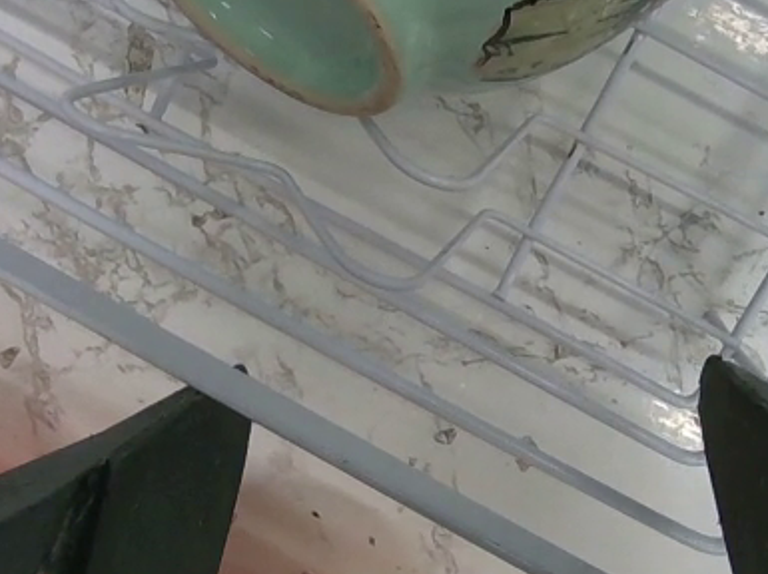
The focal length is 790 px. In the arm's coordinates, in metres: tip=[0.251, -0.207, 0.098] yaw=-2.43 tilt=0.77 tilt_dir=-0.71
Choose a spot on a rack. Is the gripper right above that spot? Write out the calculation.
Rack: at (433, 289)
Spot straight below the gripper: (518, 309)
Error right in the image: about -0.026 m
Error up in the image: about 0.005 m
Image right, in the arm's axes = (cos(yaw), sin(yaw)) = (cos(-2.43), sin(-2.43)) = (-0.757, -0.653)
Image up, in the arm's axes = (-sin(yaw), cos(yaw)) = (0.653, -0.757)
Move = error right * image right + error up * image up = -0.026 * (-0.757, -0.653) + 0.005 * (0.653, -0.757) = (0.023, 0.013) m
Target = tip + move = (0.251, -0.207) + (0.023, 0.013) = (0.274, -0.194) m
Length of the move = sqrt(0.023^2 + 0.013^2) = 0.026 m
Lined up (within 0.02 m)? 0.026 >= 0.02, so no
